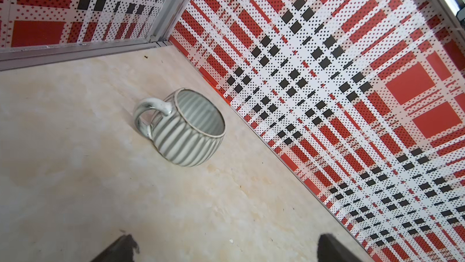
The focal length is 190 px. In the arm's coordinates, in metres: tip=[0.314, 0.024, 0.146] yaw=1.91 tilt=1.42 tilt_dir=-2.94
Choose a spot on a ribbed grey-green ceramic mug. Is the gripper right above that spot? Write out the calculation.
Ribbed grey-green ceramic mug: pixel (190, 132)
Spot straight below the gripper: below the picture
Gap right in the picture ≈ 0.000 m
Gap up in the picture ≈ 0.146 m
Picture right, in the arm's axes = (cos(yaw), sin(yaw)) = (cos(1.91), sin(1.91)) = (-0.333, 0.943)
Picture up, in the arm's axes = (-sin(yaw), cos(yaw)) = (-0.943, -0.333)
Move = gap right * picture right + gap up * picture up = 0.000 * (-0.333, 0.943) + 0.146 * (-0.943, -0.333) = (-0.138, -0.049) m
Goal = tip + move = (0.314, 0.024) + (-0.138, -0.049) = (0.176, -0.025) m
Length of the move = sqrt((-0.138)^2 + (-0.049)^2) = 0.146 m
Lined up (within 0.02 m)? 0.146 >= 0.02, so no
